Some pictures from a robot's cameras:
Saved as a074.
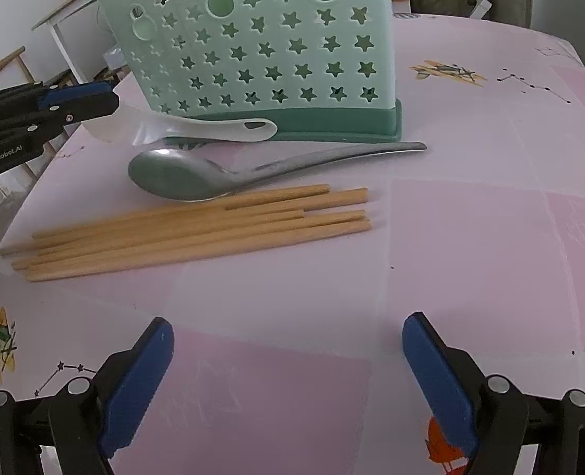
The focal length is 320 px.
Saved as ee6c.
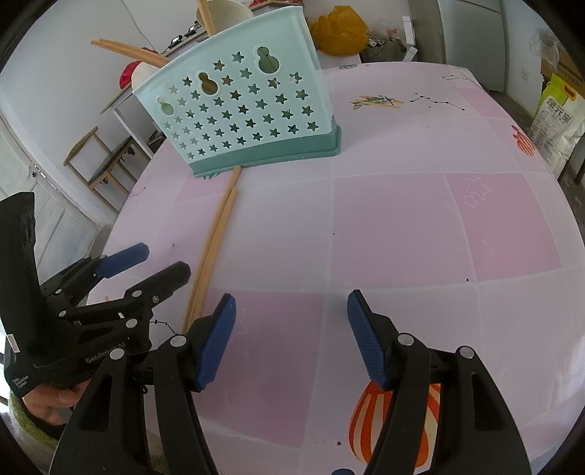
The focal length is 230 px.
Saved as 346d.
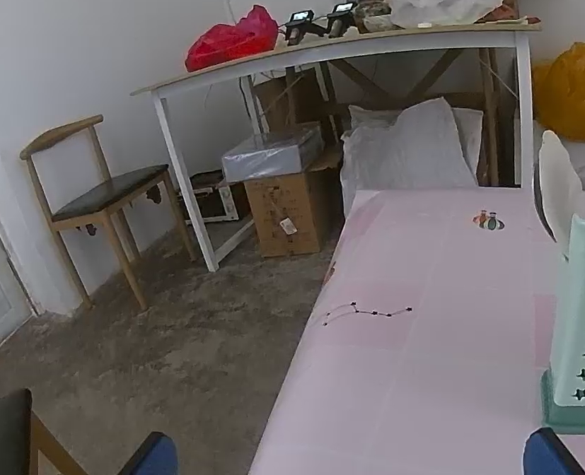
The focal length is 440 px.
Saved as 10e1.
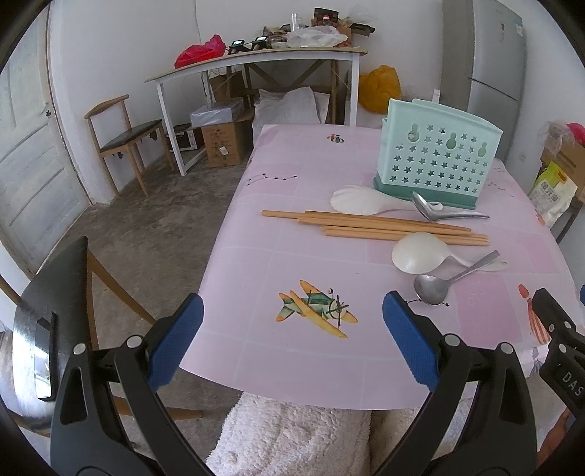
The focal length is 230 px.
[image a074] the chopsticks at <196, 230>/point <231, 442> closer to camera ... point <231, 442>
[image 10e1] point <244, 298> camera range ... 0.198 m
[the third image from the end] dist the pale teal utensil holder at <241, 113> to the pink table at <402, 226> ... 0.165 m
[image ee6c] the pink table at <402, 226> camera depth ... 0.138 m
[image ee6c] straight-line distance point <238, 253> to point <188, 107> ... 0.151 m
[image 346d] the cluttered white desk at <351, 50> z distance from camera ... 0.961 m
